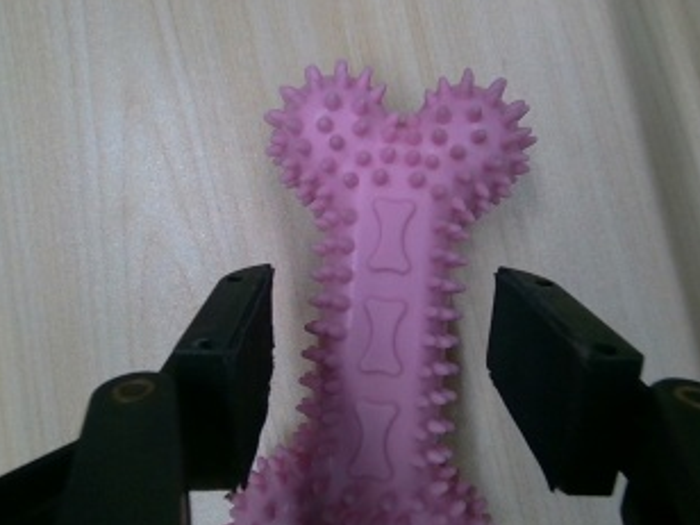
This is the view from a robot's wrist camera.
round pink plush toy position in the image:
Round pink plush toy not found.
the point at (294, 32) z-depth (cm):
13.6
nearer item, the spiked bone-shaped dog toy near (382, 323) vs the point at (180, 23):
spiked bone-shaped dog toy near (382, 323)
